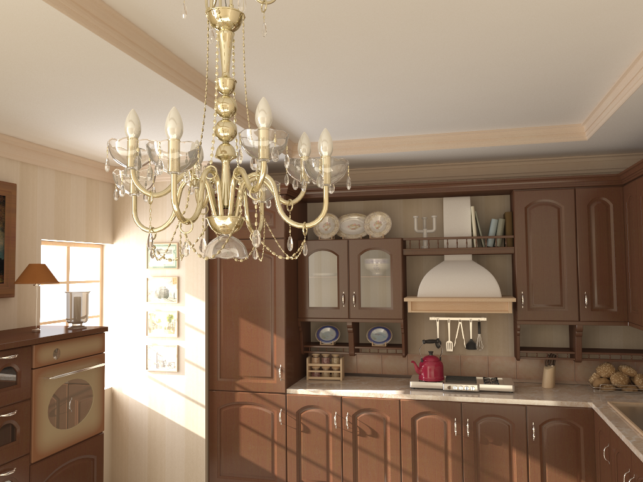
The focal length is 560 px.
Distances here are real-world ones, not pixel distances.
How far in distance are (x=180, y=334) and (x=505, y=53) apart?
2969 millimetres

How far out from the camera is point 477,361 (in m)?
4.23

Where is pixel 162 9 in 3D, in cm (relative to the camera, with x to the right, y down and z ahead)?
(-56, -81, 195)

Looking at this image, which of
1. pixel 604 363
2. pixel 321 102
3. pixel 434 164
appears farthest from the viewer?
pixel 434 164

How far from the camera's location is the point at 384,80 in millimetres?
2701

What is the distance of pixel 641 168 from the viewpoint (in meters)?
3.33

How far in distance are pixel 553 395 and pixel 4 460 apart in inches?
128

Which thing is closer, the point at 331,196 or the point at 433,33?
the point at 433,33

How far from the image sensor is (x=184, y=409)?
4.13m

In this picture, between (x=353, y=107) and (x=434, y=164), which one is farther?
(x=434, y=164)

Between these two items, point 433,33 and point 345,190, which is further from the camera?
point 345,190

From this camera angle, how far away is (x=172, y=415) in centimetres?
415

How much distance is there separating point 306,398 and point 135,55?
2639 mm

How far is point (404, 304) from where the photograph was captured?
4.21 metres

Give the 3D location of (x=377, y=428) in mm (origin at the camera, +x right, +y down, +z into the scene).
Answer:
(380, 1287, 3810)

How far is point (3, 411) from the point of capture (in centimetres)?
268

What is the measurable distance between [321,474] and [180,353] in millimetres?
1346

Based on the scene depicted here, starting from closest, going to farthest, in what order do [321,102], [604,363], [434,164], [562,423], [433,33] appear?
[433,33]
[321,102]
[562,423]
[604,363]
[434,164]

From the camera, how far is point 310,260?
4.30 metres

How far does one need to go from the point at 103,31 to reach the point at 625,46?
6.76 ft

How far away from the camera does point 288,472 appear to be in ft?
12.9

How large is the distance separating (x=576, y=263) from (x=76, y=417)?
332 centimetres

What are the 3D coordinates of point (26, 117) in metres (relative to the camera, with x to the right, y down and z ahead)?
(-1.54, -0.65, 2.91)
